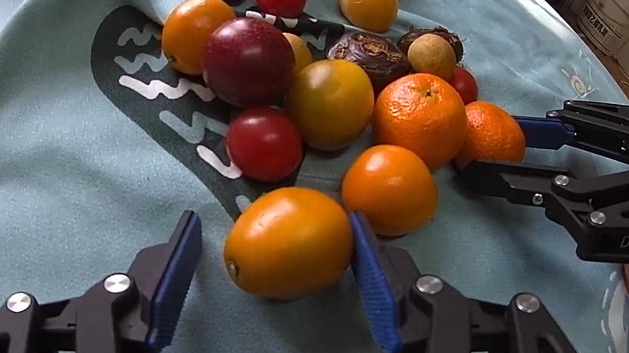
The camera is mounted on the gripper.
(1) Left or right: which way does the red cherry tomato at <264, 143> travel to reach the wrinkled light blue cloth at <12, 136> in this shot?
Solution: left
(2) Do you think the red cherry tomato at <264, 143> is too wide for the gripper fingers if they open to 6.6 centimetres? (Y/N)
Solution: N
